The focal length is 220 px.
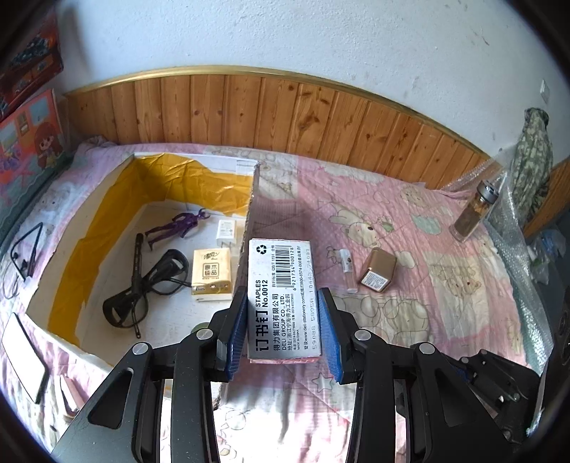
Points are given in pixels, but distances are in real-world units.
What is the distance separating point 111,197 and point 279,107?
431 mm

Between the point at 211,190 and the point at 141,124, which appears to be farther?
the point at 141,124

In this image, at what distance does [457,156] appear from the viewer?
533mm

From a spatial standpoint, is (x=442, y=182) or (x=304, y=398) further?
(x=442, y=182)

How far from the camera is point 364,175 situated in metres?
0.576

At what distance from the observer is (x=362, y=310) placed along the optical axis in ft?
0.999

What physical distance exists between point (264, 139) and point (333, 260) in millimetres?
384

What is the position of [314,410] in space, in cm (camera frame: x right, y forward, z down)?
(3.8, 19.9, 20.7)

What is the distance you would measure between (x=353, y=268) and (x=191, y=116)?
0.540 m

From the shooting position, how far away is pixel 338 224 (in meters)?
0.425

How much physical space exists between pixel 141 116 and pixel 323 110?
1.675ft

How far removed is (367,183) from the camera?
55.2 cm

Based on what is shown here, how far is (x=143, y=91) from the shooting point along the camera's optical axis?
16.31 inches

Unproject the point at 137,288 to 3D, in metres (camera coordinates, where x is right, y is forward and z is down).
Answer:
(-0.184, 0.232, 0.067)

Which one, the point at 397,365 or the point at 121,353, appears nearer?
the point at 397,365

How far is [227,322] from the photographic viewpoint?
0.085 m

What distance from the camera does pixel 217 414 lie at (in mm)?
180

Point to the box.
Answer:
(247, 199)
